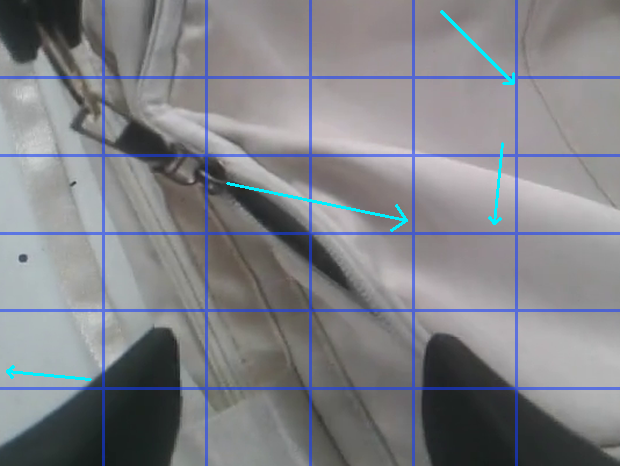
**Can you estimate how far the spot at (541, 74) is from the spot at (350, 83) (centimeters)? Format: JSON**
{"result_cm": 10.7}

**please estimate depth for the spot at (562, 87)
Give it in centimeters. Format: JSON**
{"result_cm": 31.0}

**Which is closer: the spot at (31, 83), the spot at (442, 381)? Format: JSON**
{"result": "spot at (442, 381)"}

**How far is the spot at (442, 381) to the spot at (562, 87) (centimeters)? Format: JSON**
{"result_cm": 25.4}

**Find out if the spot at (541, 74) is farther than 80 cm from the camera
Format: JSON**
{"result": false}

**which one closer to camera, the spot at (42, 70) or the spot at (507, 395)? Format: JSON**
{"result": "spot at (507, 395)"}

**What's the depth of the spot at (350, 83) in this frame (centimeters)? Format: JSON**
{"result_cm": 28.3}

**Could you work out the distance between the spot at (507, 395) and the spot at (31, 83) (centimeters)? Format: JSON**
{"result_cm": 26.8}

